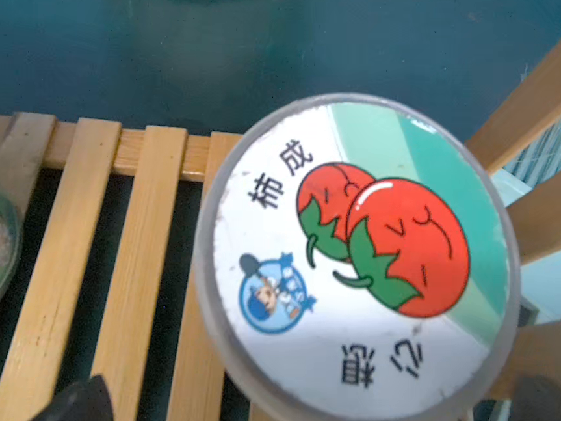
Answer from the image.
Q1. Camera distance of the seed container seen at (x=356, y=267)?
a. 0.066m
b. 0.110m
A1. b.

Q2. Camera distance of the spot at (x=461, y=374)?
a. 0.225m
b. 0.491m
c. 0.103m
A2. c.

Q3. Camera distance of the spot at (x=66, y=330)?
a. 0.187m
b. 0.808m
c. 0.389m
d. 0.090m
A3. a.

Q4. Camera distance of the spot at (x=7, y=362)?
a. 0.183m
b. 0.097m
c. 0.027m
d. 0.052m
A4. a.

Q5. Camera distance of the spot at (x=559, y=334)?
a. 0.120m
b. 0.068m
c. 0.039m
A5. a.

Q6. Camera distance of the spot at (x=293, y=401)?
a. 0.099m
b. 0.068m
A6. a.

